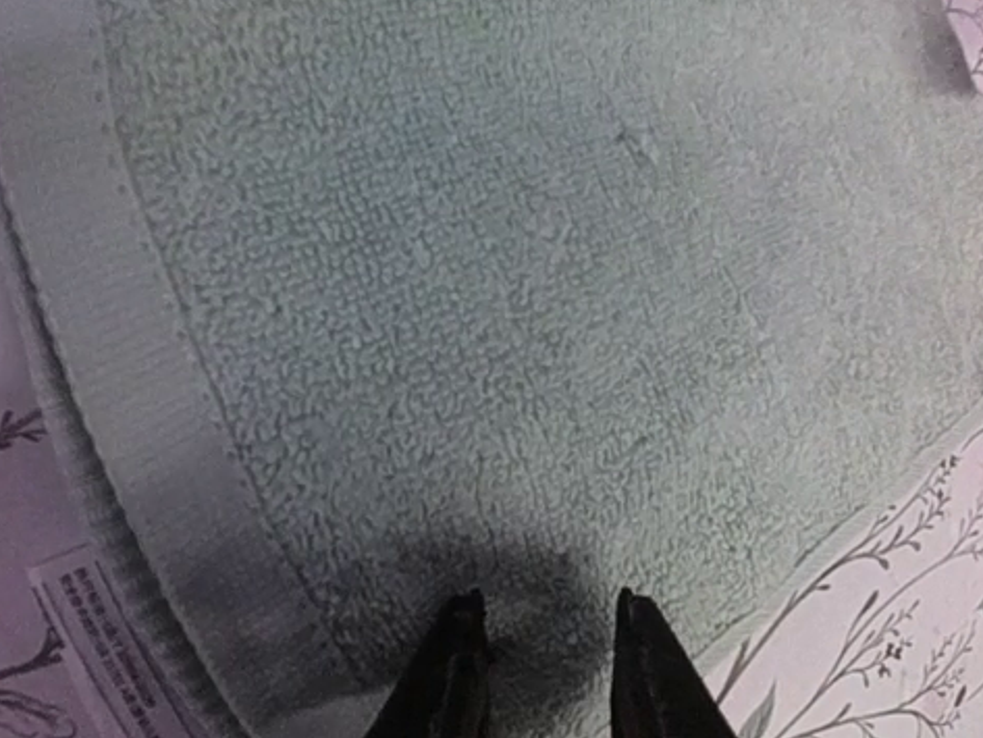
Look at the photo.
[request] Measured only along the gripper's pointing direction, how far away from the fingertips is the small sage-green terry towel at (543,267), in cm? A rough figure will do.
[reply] 4 cm.
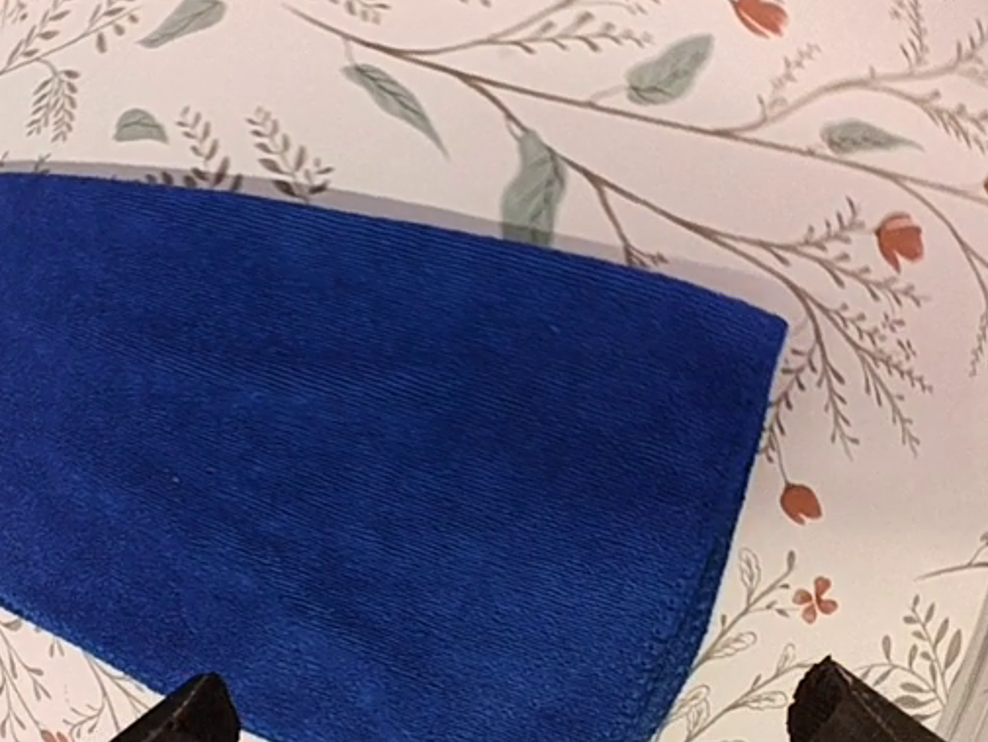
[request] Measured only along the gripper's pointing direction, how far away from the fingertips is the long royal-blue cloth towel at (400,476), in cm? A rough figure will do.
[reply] 7 cm.
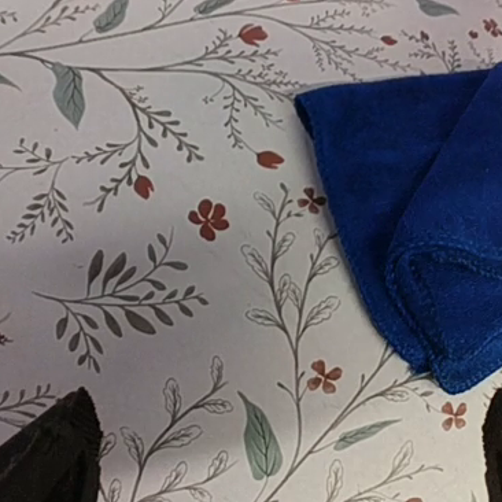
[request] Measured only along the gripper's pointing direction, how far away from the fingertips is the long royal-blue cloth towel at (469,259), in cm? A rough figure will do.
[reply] 10 cm.
